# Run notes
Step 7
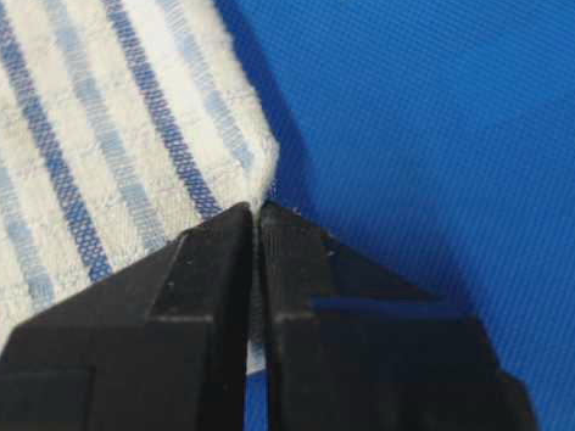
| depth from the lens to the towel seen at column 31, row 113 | 180mm |
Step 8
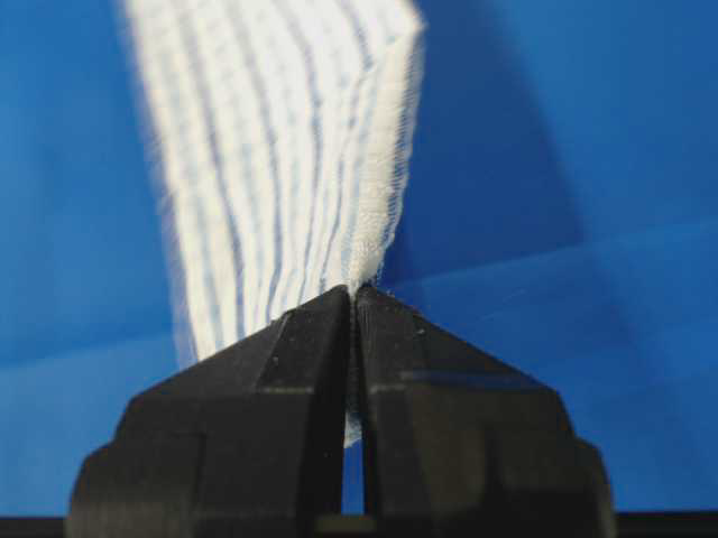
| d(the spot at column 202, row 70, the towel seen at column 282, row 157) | 61mm |
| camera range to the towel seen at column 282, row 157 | 296mm |
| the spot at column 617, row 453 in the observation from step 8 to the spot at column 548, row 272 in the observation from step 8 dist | 70mm |
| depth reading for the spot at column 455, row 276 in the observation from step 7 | 167mm |
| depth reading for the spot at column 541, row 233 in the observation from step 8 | 282mm |
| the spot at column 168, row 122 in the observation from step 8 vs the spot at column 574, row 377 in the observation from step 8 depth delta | 53mm |
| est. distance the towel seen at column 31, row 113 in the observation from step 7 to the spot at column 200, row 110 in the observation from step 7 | 40mm |
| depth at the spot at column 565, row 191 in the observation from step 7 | 169mm |
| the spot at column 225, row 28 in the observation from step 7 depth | 179mm |
